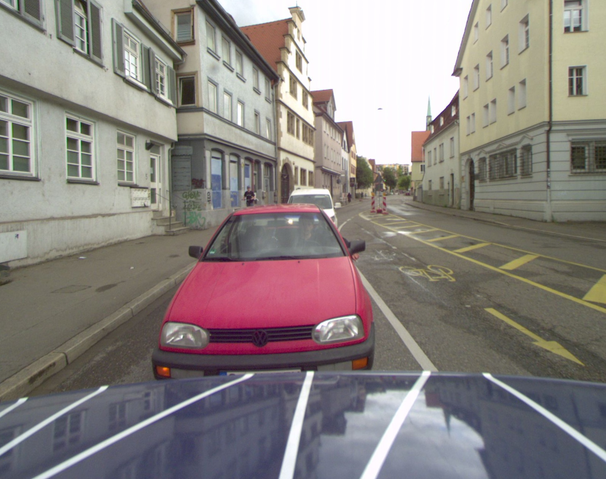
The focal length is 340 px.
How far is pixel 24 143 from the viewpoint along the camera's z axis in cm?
702

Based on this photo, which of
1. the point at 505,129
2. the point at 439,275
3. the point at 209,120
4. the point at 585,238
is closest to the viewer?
the point at 439,275

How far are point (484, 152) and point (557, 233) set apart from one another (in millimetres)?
10569

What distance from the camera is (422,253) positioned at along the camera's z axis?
30.2 feet

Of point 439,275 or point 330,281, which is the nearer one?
point 330,281

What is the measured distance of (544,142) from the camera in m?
15.0

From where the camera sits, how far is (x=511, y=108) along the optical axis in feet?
58.2

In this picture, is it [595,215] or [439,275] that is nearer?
[439,275]

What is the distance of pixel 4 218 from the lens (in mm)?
6596

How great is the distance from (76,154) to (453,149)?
2845cm

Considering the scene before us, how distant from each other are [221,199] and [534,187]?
1495cm

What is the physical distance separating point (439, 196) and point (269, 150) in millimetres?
19873

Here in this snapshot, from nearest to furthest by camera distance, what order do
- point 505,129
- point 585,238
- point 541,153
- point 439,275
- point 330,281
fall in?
point 330,281, point 439,275, point 585,238, point 541,153, point 505,129

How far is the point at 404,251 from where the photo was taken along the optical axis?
9597 millimetres

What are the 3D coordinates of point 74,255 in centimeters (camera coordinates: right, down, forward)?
(-540, 34, 837)

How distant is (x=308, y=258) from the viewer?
421 centimetres

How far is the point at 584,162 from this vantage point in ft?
50.4

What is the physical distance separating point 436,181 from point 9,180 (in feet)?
114

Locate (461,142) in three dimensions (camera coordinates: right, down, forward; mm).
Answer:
(12599, -7732, 26334)

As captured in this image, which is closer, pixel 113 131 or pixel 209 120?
pixel 113 131

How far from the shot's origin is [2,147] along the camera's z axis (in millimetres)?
6545

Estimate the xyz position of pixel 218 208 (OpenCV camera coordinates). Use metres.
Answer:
(-3.81, -1.43, 15.63)

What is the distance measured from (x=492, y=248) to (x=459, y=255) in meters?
1.78
